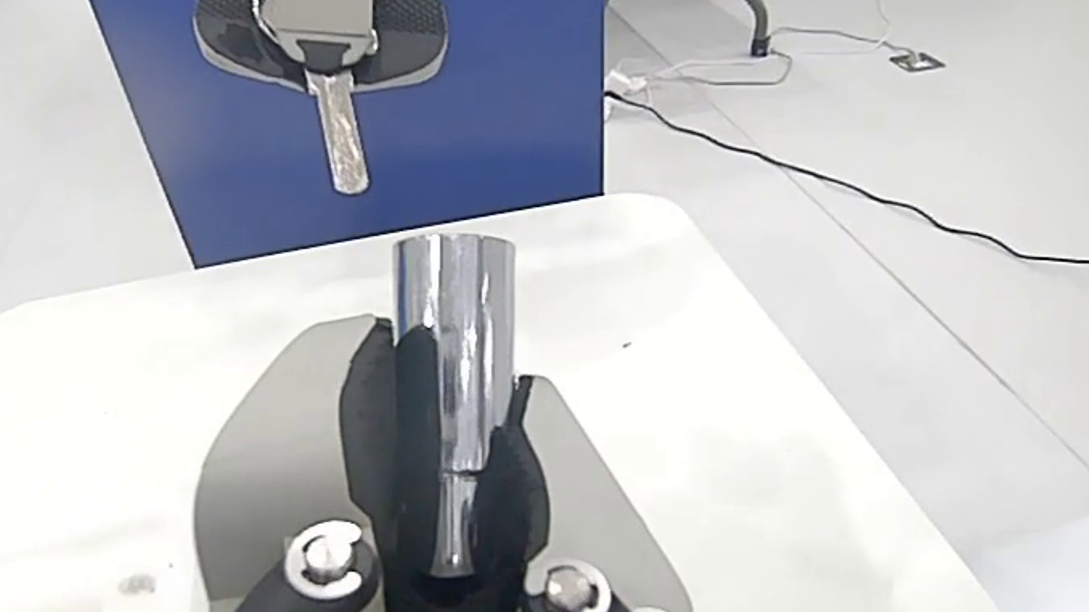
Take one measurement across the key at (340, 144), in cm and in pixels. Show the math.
True span ≈ 2.6 cm
Edge pixels: (326, 75), (352, 195)
Apparent span = √((352 − 326)² + (195 − 75)²) = 123 px
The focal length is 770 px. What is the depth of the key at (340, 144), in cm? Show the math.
Depth = focal length × true span ÷ apparent span = 770 × 2.6 ÷ 123 = 16.3 cm
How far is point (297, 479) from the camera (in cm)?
9.7
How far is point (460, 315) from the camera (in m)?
0.120
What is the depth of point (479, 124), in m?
0.658
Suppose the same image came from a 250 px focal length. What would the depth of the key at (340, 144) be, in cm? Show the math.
Depth = focal length × true span ÷ apparent span = 250 × 2.6 ÷ 123 = 5.3 cm
